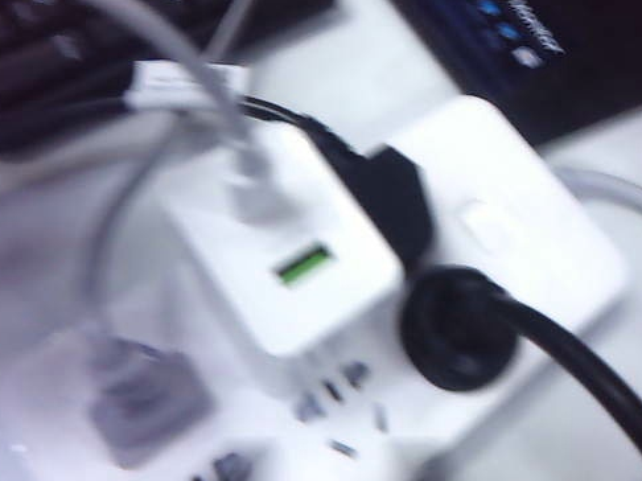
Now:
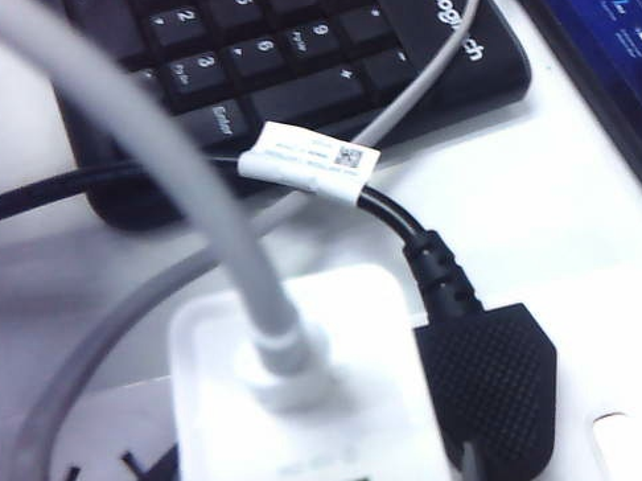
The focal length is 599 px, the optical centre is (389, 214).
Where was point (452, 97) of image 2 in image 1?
[269, 7]
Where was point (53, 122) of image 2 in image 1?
out of view
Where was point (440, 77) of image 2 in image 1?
out of view
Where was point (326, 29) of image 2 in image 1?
out of view
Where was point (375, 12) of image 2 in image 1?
out of view
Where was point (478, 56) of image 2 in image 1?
out of view
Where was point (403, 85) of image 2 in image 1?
[223, 1]
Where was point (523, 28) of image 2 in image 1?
out of view
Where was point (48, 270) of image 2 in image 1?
out of view
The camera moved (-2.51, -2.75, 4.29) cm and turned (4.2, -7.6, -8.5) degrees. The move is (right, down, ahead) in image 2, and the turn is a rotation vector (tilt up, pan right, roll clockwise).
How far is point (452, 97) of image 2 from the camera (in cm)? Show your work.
Same point in image 1: (269, 7)
Lens distortion: small
Without the rotation = (269, 7) rotated by (-4.2, 7.6, 8.5) degrees = (379, 48)
Parallax in x = 379 − 452 = -73 px
Pixels from centre = 379 − 389 = -10 px
Depth = (focal length × move right − pixels from centre × move ahead) / parallax = (599 × (-2.51) − (-10) × 4.29) / (-73) = (-1503.49 − (-42.9)) / (-73) = -1460.59 / (-73) = 20.0 cm
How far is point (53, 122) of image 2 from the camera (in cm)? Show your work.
Same point in image 1: out of view, so can't triangulate
Estimated depth ≈ 20.1 cm
